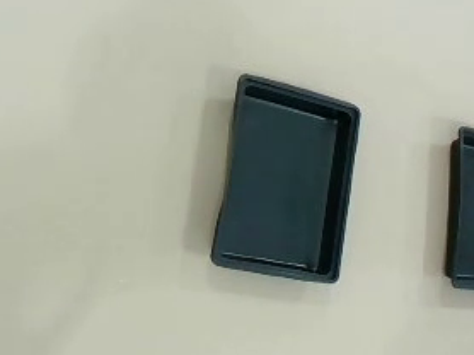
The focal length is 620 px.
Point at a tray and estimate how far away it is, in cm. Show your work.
Pixel: (292, 133)
Endpoints: (229, 170), (349, 189)
Apparent span = sqrt((349 - 229)**2 + (189 - 170)**2) = 121 px
Actual span ~ 12.6 cm
Depth = focal length * actual span / apparent span = 620 * 12.6 / 121 = 64.6 cm
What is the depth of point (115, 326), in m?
0.573
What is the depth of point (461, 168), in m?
0.679
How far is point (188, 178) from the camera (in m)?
0.594
